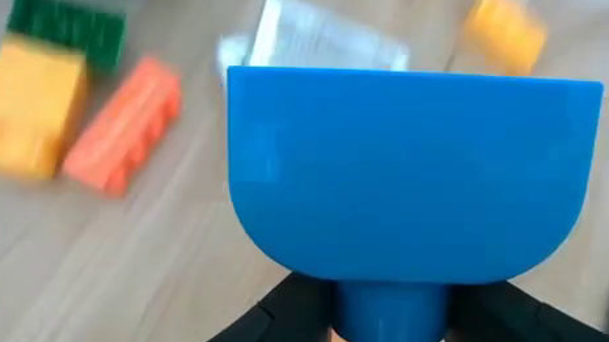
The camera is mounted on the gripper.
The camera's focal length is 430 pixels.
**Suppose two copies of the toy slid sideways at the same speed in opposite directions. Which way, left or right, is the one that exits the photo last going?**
right

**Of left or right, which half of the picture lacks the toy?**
right

